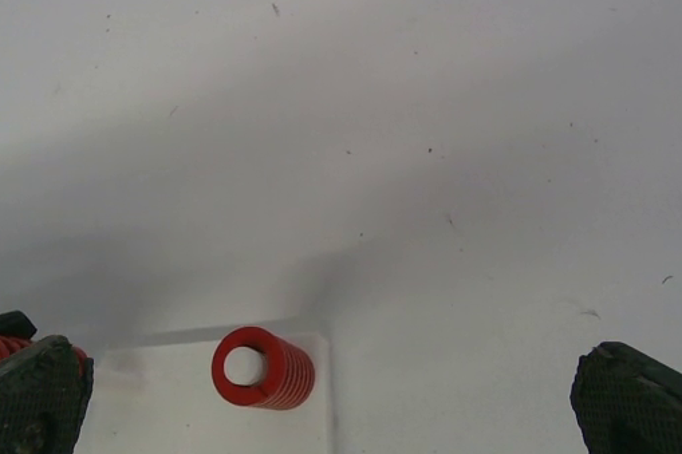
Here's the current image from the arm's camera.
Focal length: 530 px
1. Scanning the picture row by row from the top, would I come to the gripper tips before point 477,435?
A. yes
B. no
A. yes
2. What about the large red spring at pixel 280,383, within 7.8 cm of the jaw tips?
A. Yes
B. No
B. No
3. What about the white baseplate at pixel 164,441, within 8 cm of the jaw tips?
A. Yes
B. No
B. No
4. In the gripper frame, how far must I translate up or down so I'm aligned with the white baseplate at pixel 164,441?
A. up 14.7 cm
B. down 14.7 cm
B. down 14.7 cm
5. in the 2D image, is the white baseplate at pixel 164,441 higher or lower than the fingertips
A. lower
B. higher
A. lower
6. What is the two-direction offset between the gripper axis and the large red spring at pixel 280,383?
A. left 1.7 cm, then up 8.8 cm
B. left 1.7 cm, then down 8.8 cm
B. left 1.7 cm, then down 8.8 cm
